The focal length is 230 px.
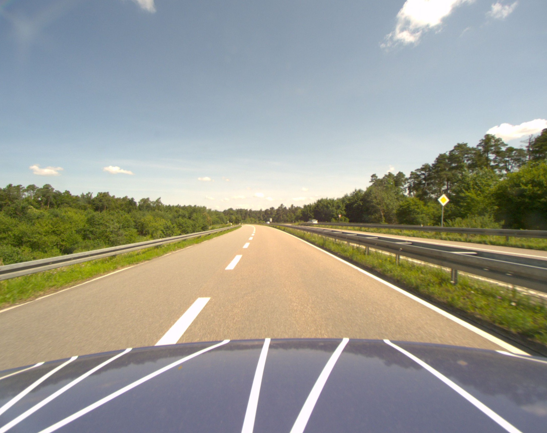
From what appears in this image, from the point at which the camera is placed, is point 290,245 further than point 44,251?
No

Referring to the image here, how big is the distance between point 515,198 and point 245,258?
101ft

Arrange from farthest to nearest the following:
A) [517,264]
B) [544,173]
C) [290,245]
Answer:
[544,173] > [290,245] > [517,264]

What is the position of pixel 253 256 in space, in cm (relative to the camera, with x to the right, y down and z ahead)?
(-97, 189, 1098)

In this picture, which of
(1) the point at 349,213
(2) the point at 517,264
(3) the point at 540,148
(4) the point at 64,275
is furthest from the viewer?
(1) the point at 349,213

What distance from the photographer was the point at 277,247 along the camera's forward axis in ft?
46.5

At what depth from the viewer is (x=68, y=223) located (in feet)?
145

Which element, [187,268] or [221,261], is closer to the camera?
[187,268]

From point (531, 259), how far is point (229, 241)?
17032mm

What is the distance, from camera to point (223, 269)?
8.10m

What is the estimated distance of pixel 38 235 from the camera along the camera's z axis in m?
34.6

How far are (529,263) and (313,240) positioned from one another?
1046 cm

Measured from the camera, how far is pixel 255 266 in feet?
27.4

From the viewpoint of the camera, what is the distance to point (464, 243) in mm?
12248

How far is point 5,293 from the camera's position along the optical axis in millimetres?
4920

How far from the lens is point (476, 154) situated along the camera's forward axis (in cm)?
5355

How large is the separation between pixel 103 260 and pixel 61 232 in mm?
49167

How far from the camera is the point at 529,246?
977 centimetres

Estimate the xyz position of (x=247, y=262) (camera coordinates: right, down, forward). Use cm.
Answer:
(-108, 187, 938)

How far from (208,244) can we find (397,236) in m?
14.4

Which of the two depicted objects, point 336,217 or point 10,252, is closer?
point 10,252

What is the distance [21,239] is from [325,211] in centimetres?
6619

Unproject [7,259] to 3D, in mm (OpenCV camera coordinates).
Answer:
(-22570, 3613, 18975)
